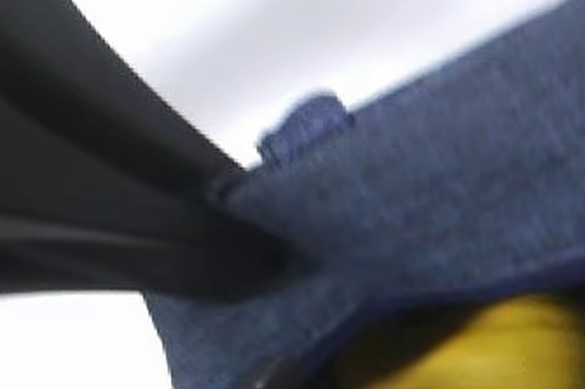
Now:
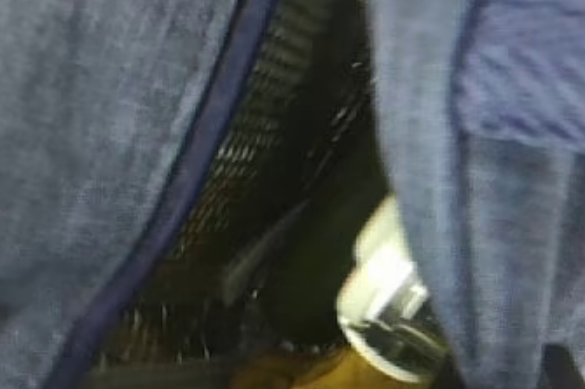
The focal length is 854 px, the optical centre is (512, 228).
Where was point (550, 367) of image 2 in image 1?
on the gripper
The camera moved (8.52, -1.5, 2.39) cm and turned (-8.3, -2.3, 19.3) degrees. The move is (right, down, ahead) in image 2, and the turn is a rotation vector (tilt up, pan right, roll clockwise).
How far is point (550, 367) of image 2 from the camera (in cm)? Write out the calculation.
In image 1: it moves with the camera, so can't triangulate
Estimated depth: about 10.9 cm
